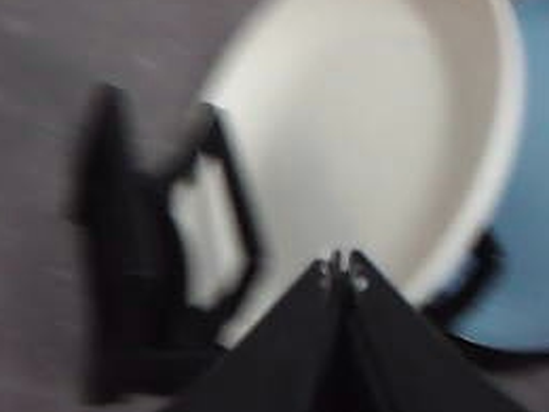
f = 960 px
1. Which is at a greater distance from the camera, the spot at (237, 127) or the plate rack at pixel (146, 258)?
The spot at (237, 127)
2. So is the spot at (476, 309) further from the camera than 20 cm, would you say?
Yes
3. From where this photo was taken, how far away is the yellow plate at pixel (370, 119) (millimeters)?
About 440 mm
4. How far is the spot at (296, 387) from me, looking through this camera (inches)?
About 3.8 in
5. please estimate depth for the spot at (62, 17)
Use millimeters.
About 608 mm
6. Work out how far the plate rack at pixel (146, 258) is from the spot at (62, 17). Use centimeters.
About 28.6 cm
